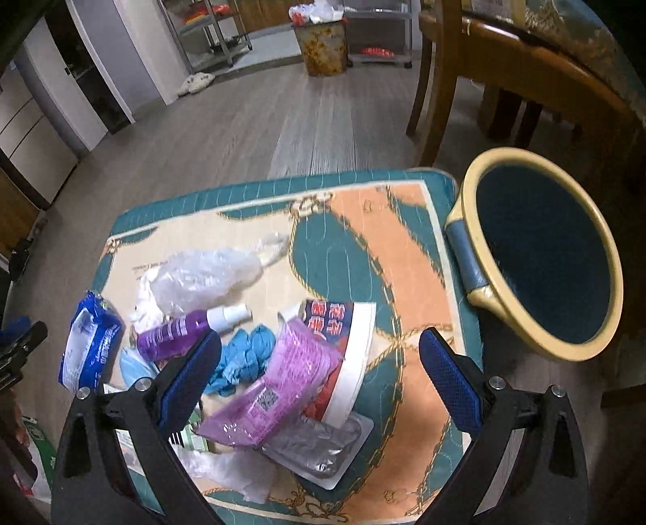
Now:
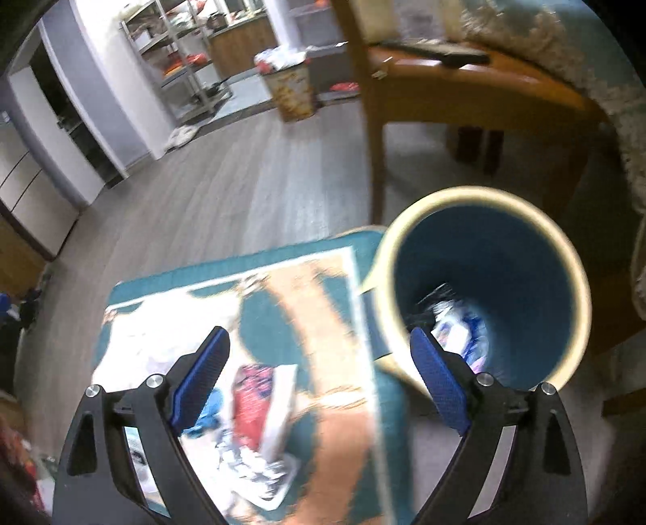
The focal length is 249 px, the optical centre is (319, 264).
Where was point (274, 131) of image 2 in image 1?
[299, 83]
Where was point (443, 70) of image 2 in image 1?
[522, 43]
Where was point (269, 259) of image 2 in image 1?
[331, 181]
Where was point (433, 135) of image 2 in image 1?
[462, 110]
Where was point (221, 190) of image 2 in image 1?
[240, 133]
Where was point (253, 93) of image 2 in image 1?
[273, 50]
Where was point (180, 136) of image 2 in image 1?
[195, 83]
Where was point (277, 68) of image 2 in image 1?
[313, 21]
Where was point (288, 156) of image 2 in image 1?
[316, 107]
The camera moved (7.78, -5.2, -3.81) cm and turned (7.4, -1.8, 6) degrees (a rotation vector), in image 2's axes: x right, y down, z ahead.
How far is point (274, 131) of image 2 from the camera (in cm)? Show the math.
Same point in image 1: (299, 83)
Lens distortion: too large to triangulate
Depth ≈ 107.1 cm
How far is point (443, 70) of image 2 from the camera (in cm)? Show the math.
Same point in image 1: (522, 43)
Lens distortion: too large to triangulate
Depth ≈ 18.0 cm
